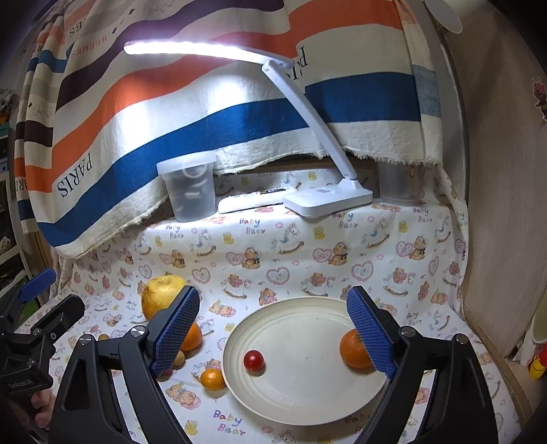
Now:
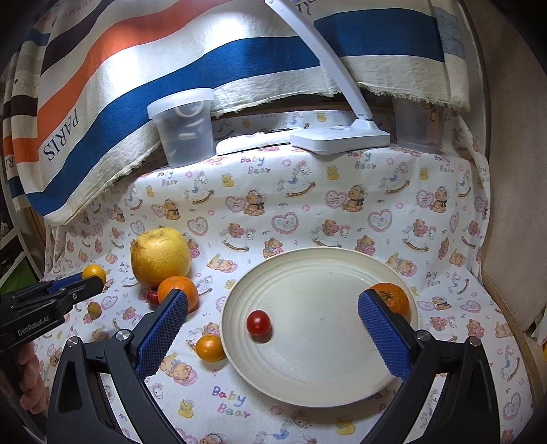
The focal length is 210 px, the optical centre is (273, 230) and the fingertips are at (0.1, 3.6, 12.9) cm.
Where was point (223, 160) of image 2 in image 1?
[224, 220]
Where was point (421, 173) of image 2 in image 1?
[400, 226]
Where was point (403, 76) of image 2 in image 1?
[382, 141]
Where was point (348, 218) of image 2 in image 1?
[333, 270]
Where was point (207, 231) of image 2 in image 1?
[209, 280]
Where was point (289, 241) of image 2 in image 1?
[282, 291]
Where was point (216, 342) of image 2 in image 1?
[218, 374]
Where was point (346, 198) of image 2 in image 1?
[331, 254]
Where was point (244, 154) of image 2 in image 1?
[243, 215]
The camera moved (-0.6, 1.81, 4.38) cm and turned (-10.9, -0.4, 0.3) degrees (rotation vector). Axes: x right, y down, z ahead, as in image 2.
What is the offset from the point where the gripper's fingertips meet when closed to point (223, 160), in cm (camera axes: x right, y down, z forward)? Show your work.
Same point in image 1: (224, 220)
Lens distortion: too large to triangulate
Depth ≈ 25.6 cm
Right of the camera ≈ -6.5 cm
Down from the camera ≈ -9.0 cm
From the fingertips = (right, down, depth) - fingertips = (-6.5, -9.0, 25.6) - (0.1, 3.6, 12.9) = (-6.6, -12.6, 12.7) cm
Would the fingertips close on that exact spot? no
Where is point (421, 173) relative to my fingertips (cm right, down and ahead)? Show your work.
Same point in image 1: (400, 226)
Lens distortion: too large to triangulate
Depth ≈ 22.3 cm
Right of the camera ≈ 19.9 cm
Down from the camera ≈ -7.7 cm
From the fingertips = (right, down, depth) - fingertips = (19.9, -7.7, 22.3) - (0.1, 3.6, 12.9) = (19.8, -11.3, 9.4) cm
Would the fingertips close on that exact spot? no
